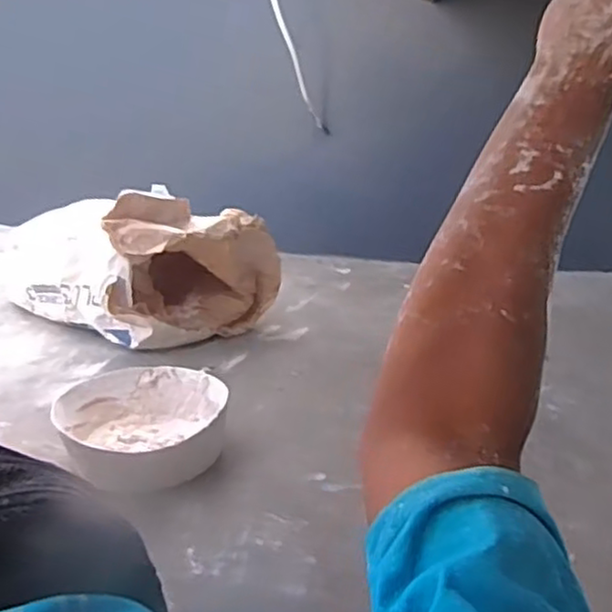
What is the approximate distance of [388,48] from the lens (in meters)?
1.349

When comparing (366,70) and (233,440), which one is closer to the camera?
(233,440)

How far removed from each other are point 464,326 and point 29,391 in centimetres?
71.9

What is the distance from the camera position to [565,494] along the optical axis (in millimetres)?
676

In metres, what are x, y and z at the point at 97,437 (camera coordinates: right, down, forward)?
(-0.239, 0.150, 0.793)

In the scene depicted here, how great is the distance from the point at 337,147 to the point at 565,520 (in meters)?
0.979

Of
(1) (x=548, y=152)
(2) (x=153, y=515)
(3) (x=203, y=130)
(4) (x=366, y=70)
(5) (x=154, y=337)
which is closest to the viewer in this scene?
(1) (x=548, y=152)

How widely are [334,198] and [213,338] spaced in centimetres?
54.7

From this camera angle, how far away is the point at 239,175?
1599 mm

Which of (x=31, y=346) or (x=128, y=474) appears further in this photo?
(x=31, y=346)

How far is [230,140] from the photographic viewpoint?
1.641 metres

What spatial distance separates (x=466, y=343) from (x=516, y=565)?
12.6 cm

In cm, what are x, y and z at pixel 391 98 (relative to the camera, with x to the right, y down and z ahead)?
(16.8, -40.8, 139.4)

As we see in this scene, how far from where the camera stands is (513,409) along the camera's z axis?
388 mm

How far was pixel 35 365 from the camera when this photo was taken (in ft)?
3.362

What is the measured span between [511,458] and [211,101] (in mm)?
1440

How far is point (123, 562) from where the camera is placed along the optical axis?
0.384 m

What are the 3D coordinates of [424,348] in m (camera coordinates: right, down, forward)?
(0.067, 0.024, 0.399)

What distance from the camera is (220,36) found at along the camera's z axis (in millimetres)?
1640

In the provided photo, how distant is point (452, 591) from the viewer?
293 millimetres

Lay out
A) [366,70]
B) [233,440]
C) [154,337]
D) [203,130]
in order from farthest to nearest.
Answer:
[203,130]
[366,70]
[154,337]
[233,440]

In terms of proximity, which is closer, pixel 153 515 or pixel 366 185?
pixel 153 515

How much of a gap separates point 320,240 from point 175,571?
1031 mm
